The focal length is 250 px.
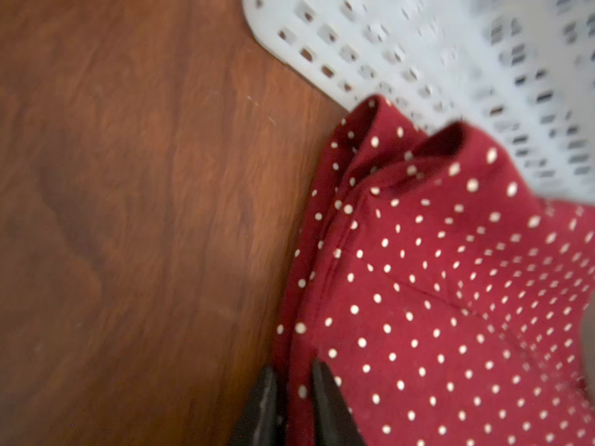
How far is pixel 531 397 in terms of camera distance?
15.2 centimetres

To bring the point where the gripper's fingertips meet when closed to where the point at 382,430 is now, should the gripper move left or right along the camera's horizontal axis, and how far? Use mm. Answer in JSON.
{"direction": "right", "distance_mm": 38}

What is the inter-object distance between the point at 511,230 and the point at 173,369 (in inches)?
6.21

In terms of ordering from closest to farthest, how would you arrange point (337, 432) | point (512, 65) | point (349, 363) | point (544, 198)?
point (337, 432)
point (512, 65)
point (349, 363)
point (544, 198)

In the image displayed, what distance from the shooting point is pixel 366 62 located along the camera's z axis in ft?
0.34

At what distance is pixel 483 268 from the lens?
0.458ft

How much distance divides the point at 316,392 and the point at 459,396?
0.351 ft

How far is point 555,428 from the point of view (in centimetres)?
15.7

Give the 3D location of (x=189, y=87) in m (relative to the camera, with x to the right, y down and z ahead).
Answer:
(-0.042, -0.050, 0.098)

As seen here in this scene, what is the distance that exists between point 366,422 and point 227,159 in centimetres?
12.3

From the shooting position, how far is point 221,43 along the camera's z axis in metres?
0.11

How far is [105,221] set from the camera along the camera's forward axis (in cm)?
7.9

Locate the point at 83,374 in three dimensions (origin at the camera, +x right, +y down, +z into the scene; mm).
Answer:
(-62, 41, 72)

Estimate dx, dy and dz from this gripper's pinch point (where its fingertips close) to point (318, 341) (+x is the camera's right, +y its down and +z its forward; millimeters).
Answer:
(9, -4, 11)

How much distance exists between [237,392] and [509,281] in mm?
160

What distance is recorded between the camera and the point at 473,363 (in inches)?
5.43

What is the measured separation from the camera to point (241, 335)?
0.316 ft

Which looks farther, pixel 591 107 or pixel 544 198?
pixel 544 198

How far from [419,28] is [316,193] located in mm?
66

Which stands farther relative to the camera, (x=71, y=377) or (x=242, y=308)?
(x=242, y=308)

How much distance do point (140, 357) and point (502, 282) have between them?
0.18 meters

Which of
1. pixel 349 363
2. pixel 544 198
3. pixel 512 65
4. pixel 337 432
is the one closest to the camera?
pixel 337 432

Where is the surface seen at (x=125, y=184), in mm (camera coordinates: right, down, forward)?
(-57, -12, 83)

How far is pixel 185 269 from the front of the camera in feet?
0.29

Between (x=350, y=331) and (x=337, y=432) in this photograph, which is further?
(x=350, y=331)

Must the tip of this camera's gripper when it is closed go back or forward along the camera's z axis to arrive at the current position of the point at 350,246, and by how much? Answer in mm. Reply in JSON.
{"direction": "forward", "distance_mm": 21}

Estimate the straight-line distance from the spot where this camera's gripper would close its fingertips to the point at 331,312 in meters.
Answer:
0.03
